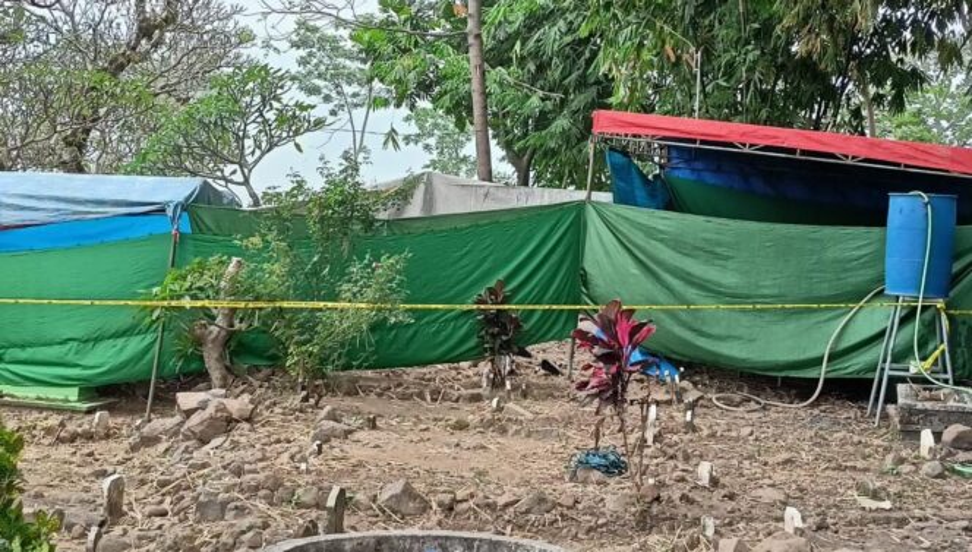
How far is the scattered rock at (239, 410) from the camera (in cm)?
682.2
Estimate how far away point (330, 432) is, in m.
6.525
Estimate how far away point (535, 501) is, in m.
4.879
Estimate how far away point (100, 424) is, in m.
6.965
